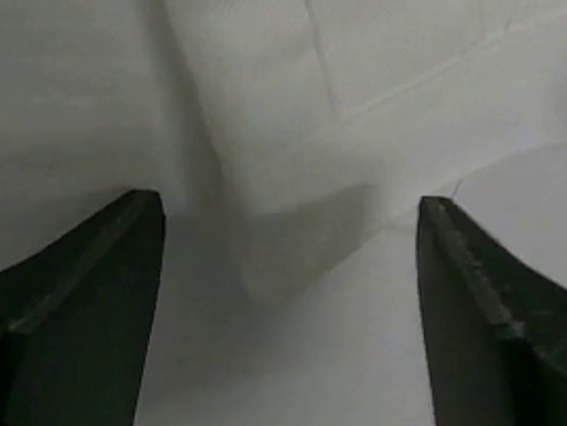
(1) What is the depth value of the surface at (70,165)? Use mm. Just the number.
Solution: 145
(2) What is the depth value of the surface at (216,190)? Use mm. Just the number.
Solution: 159
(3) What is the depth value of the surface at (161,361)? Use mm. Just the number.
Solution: 170
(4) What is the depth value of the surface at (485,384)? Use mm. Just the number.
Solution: 85
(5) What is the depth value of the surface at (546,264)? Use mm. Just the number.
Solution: 202
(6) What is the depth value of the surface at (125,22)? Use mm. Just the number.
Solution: 137
